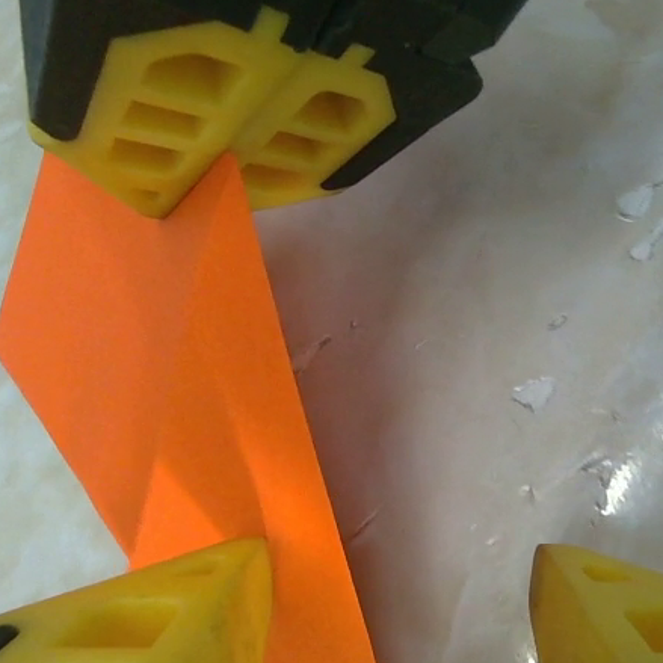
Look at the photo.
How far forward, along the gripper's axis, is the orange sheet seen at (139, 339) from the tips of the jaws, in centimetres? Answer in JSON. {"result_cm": 3.5}
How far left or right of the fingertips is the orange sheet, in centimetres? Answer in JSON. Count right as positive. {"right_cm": -5.1}
